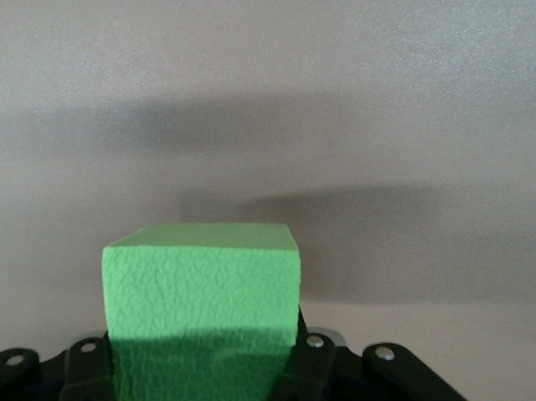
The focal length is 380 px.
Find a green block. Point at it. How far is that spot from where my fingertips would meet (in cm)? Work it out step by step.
Where the fingertips would meet: at (214, 306), depth ≈ 16.4 cm
Green block: at (202, 294), depth ≈ 11.2 cm
Forward = object depth - fingertip depth = 11.2 - 16.4 = -5.2 cm
Right of the fingertips ≈ 0.0 cm
Down from the fingertips ≈ -2.2 cm
Distance = √(forward² + right² + down²) = √((-5.2)² + 0.0² + (-2.2)²) = 5.6 cm
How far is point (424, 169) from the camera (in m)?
0.187
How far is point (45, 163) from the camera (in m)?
0.239
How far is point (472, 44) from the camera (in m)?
0.171
